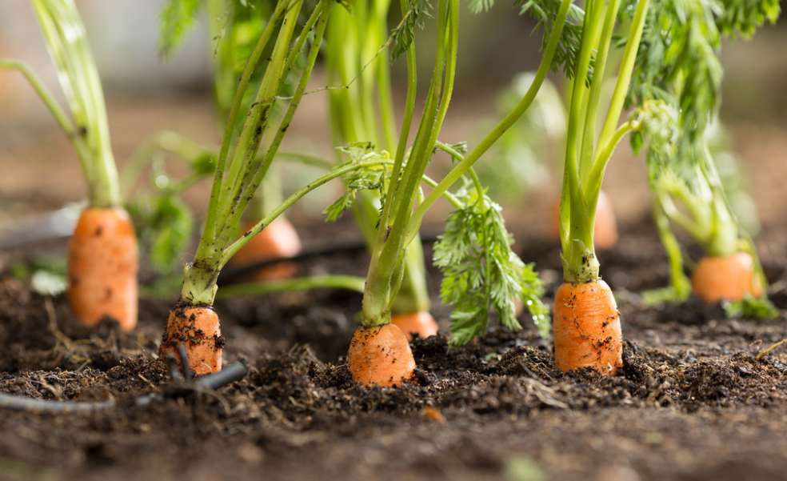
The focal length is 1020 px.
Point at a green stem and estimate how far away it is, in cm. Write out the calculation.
Location: (291, 202)
Edge pixels: (219, 264), (389, 160)
Apparent size = √((389 - 219)² + (264 - 160)²) = 199 px
True size ≈ 7.6 cm
Depth = focal length · true size / apparent size = 1020 · 7.6 / 199 = 39.0 cm
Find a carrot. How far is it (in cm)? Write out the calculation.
Location: (104, 268)
Edge pixels: (101, 209), (105, 316)
Apparent size = √((105 - 101)² + (316 - 209)²) = 107 px
True size ≈ 5.5 cm
Depth = focal length · true size / apparent size = 1020 · 5.5 / 107 = 52.4 cm
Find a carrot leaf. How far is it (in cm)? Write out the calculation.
Location: (483, 270)
Edge pixels: (461, 190), (502, 324)
Apparent size = √((502 - 461)² + (324 - 190)²) = 140 px
True size ≈ 5.8 cm
Depth = focal length · true size / apparent size = 1020 · 5.8 / 140 = 42.3 cm
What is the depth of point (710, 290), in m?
0.56
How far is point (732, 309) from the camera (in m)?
0.52
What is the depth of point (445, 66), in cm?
38.0
